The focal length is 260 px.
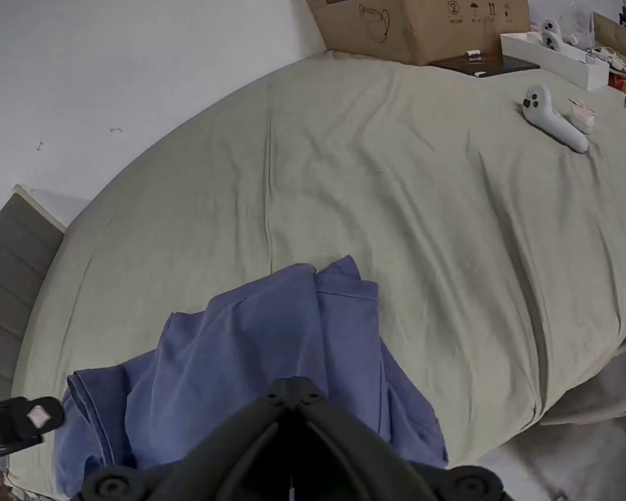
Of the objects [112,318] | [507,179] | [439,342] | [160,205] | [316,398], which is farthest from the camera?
[160,205]

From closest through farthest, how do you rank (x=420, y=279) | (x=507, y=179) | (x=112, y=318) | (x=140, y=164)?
1. (x=420, y=279)
2. (x=507, y=179)
3. (x=112, y=318)
4. (x=140, y=164)

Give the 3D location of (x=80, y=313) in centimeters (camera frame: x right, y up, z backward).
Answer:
(-44.5, -11.1, -35.5)

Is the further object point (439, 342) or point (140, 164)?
point (140, 164)

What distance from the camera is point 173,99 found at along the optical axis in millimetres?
830

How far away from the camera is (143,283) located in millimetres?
319

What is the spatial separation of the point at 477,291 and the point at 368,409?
118 mm

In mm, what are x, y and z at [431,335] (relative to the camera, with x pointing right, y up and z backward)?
(84, -57, -165)

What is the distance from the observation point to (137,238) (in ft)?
1.347

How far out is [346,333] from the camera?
16.0 cm

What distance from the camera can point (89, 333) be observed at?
0.305m

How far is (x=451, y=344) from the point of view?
0.511ft

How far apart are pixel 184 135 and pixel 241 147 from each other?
428mm

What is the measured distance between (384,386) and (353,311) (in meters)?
0.054

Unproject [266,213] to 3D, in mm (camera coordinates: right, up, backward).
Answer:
(-55, 45, -306)

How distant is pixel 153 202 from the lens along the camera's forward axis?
48.0cm

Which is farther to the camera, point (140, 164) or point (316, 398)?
point (140, 164)

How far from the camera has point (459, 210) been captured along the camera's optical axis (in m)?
0.219

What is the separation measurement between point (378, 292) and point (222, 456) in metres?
0.167

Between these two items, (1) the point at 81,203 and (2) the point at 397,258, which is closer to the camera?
(2) the point at 397,258

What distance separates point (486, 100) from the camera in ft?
1.068

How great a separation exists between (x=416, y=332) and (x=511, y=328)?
72mm

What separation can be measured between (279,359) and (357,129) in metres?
0.331
